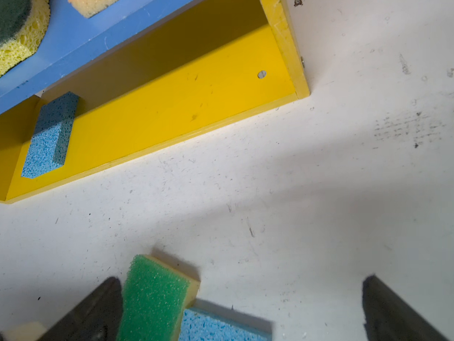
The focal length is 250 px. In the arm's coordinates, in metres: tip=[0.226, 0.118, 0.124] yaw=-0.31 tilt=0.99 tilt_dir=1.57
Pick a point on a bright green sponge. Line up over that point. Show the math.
Bright green sponge: at (159, 292)
Spot straight below the gripper: (305, 279)
Gap right in the picture ≈ -0.124 m
Gap up in the picture ≈ -0.008 m
Picture right, in the arm's axes = (cos(yaw), sin(yaw)) = (cos(-0.31), sin(-0.31)) = (0.952, -0.305)
Picture up, in the arm's axes = (-sin(yaw), cos(yaw)) = (0.305, 0.952)
Move = gap right * picture right + gap up * picture up = -0.124 * (0.952, -0.305) + (-0.008) * (0.305, 0.952) = (-0.120, 0.030) m
Goal = tip + move = (0.226, 0.118) + (-0.120, 0.030) = (0.106, 0.148) m
Length of the move = sqrt((-0.120)^2 + 0.030^2) = 0.124 m
Lined up already (within 0.02 m)? 0.124 >= 0.02, so no
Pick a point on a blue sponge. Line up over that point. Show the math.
Blue sponge: at (47, 150)
Spot straight below the gripper: (305, 279)
Gap right in the picture ≈ -0.356 m
Gap up in the picture ≈ 0.162 m
Picture right, in the arm's axes = (cos(yaw), sin(yaw)) = (cos(-0.31), sin(-0.31)) = (0.952, -0.305)
Picture up, in the arm's axes = (-sin(yaw), cos(yaw)) = (0.305, 0.952)
Move = gap right * picture right + gap up * picture up = -0.356 * (0.952, -0.305) + 0.162 * (0.305, 0.952) = (-0.290, 0.263) m
Goal = tip + move = (0.226, 0.118) + (-0.290, 0.263) = (-0.064, 0.381) m
Length of the move = sqrt((-0.290)^2 + 0.263^2) = 0.391 m
Lined up already (within 0.02 m)? 0.391 >= 0.02, so no
